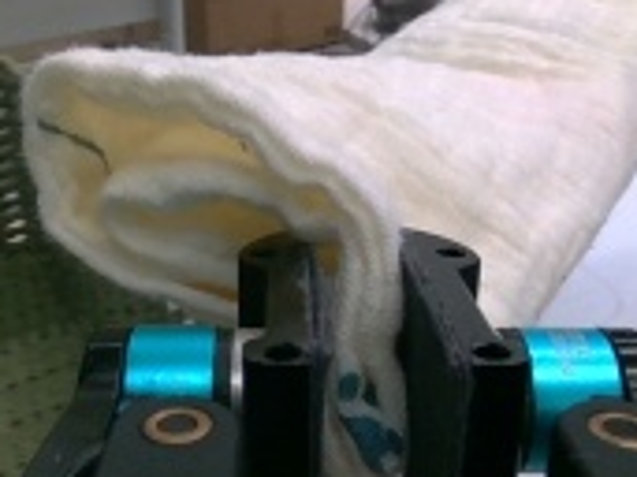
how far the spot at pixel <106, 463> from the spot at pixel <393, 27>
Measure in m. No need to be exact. 2.82 metres
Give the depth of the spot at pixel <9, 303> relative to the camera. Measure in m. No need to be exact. 0.42 metres
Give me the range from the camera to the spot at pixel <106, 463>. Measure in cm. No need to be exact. 6 centimetres
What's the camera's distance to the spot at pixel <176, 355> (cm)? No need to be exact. 8 centimetres
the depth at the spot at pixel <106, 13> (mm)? 1990 millimetres
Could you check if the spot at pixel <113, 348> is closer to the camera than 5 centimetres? No
